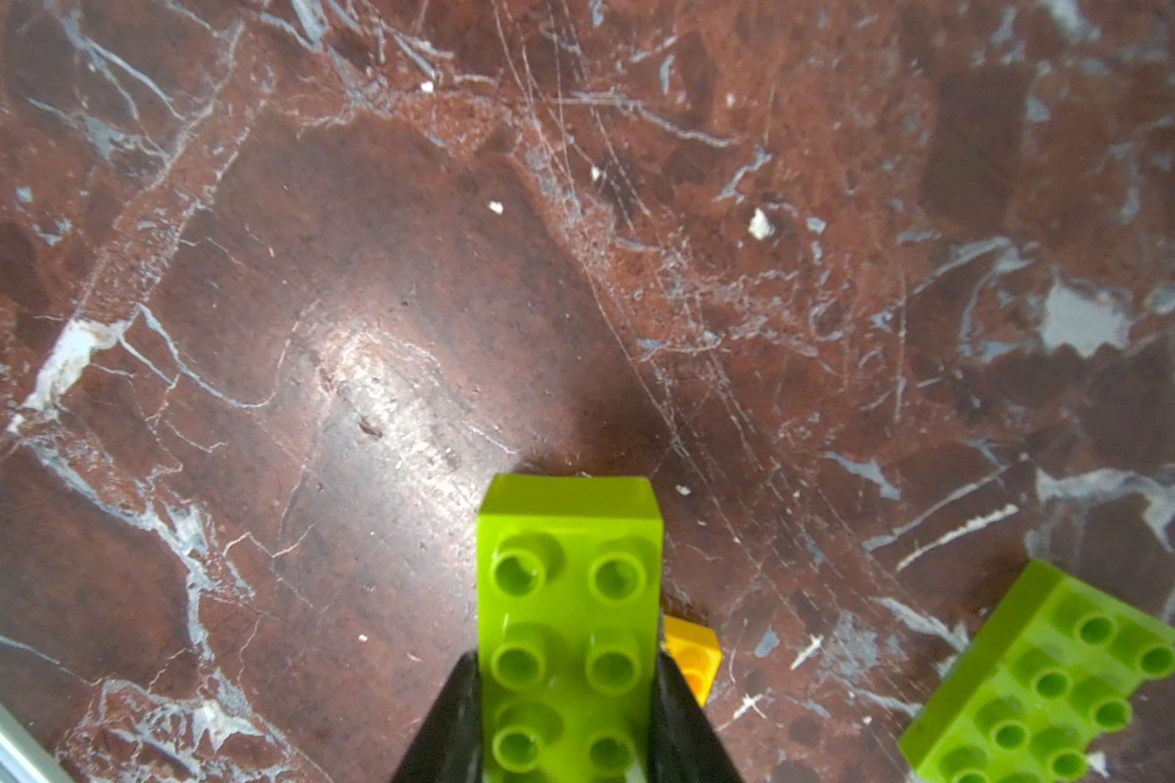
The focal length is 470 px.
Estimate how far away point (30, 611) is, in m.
0.16
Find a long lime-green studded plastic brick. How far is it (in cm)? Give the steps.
Pixel: (570, 533)
Edge pixels: (479, 647), (656, 647)
Apparent span = 656 − 479 = 177 px
Physical span ≈ 3.0 cm
Depth = focal length × physical span / apparent span = 470 × 3.0 / 177 = 8.0 cm
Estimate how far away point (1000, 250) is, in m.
0.11
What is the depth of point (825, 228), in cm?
11.2
